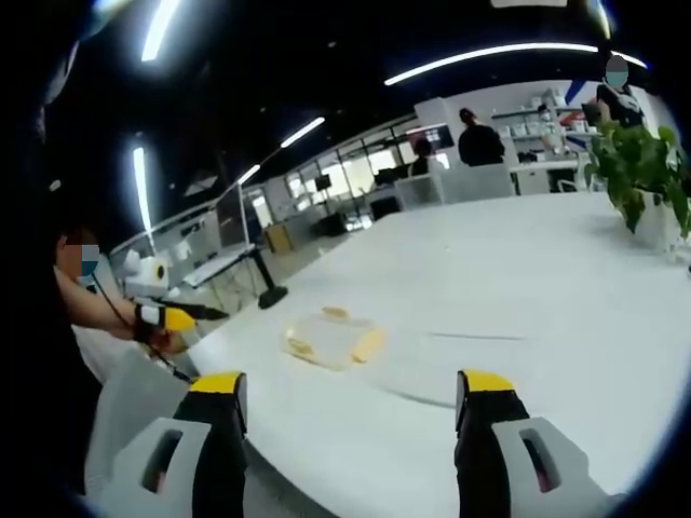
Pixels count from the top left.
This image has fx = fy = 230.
Of the surface at (208, 121) and the surface at (342, 160), the one sitting further away is the surface at (342, 160).
Of the surface at (493, 175) and the surface at (258, 358), the one sitting further away is the surface at (493, 175).
Of the surface at (283, 354) and the surface at (373, 202), the one sitting further away is the surface at (373, 202).
A straight line from the surface at (283, 354) to the surface at (373, 202) would be 14.2 feet long.
In camera coordinates, the surface at (407, 199) has a depth of 6.6 feet.
From the surface at (342, 160) to the surface at (493, 175) it is 14.6 feet.
The Euclidean distance from the surface at (258, 358) to the surface at (208, 121) measures 12.5 feet.
